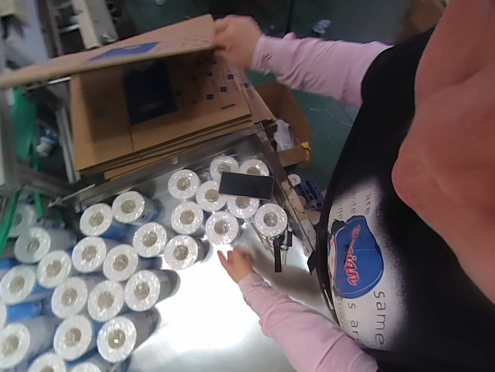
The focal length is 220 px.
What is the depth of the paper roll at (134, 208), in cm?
72.7
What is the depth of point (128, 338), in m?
0.579
